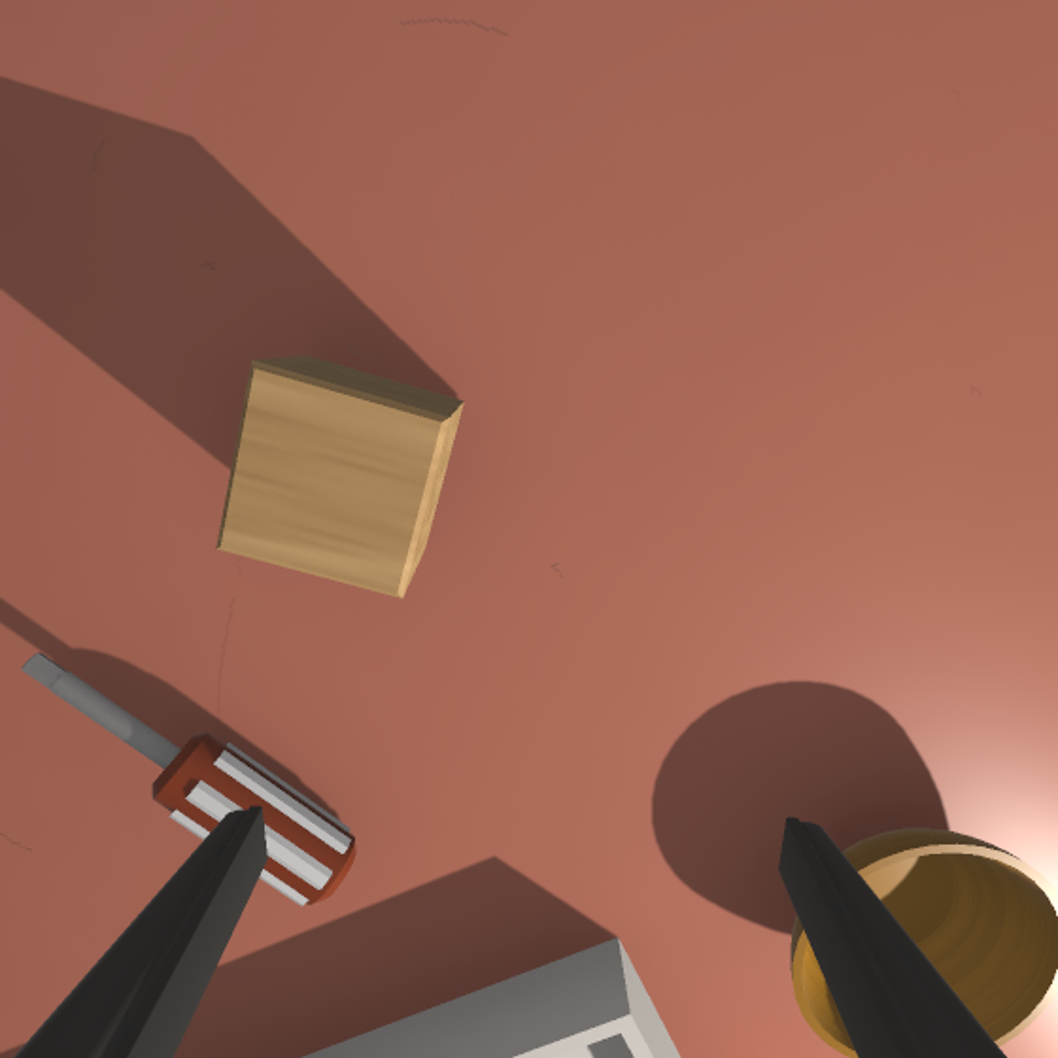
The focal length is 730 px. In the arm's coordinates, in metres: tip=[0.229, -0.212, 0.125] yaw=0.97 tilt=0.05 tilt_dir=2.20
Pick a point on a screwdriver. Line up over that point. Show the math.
Screwdriver: at (220, 788)
Spot straight below the gripper: (522, 573)
Offset right in the image ≈ -0.089 m
Offset up in the image ≈ -0.062 m
Image right, in the arm's axes = (cos(yaw), sin(yaw)) = (cos(0.97), sin(0.97)) = (0.565, 0.825)
Image up, in the arm's axes = (-sin(yaw), cos(yaw)) = (-0.825, 0.565)
Move = offset right · image right + offset up · image up = -0.089 · (0.565, 0.825) + (-0.062) · (-0.825, 0.565) = (0.001, -0.108) m
Goal = tip + move = (0.229, -0.212) + (0.001, -0.108) = (0.230, -0.320) m
Length of the move = √(0.001² + (-0.108)²) = 0.108 m
Lined up to begin with (within 0.02 m)? 0.108 ≥ 0.02, so no
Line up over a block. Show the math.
Block: at (337, 473)
Spot straight below the gripper: (522, 573)
Offset right in the image ≈ -0.042 m
Offset up in the image ≈ 0.039 m
Image right, in the arm's axes = (cos(yaw), sin(yaw)) = (cos(0.97), sin(0.97)) = (0.565, 0.825)
Image up, in the arm's axes = (-sin(yaw), cos(yaw)) = (-0.825, 0.565)
Move = offset right · image right + offset up · image up = -0.042 · (0.565, 0.825) + 0.039 · (-0.825, 0.565) = (-0.056, -0.013) m
Goal = tip + move = (0.229, -0.212) + (-0.056, -0.013) = (0.173, -0.225) m
Length of the move = √((-0.056)² + (-0.013)²) = 0.057 m
Lined up to begin with (within 0.02 m)? 0.057 ≥ 0.02, so no
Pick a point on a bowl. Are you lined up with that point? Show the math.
Bowl: at (955, 924)
Spot straight below the gripper: (522, 573)
Offset right in the image ≈ 0.152 m
Offset up in the image ≈ -0.124 m
Image right, in the arm's axes = (cos(yaw), sin(yaw)) = (cos(0.97), sin(0.97)) = (0.565, 0.825)
Image up, in the arm's axes = (-sin(yaw), cos(yaw)) = (-0.825, 0.565)
Move = offset right · image right + offset up · image up = 0.152 · (0.565, 0.825) + (-0.124) · (-0.825, 0.565) = (0.188, 0.055) m
Goal = tip + move = (0.229, -0.212) + (0.188, 0.055) = (0.417, -0.157) m
Length of the move = √(0.188² + 0.055²) = 0.196 m
Lined up (within 0.02 m)? 0.196 ≥ 0.02, so no
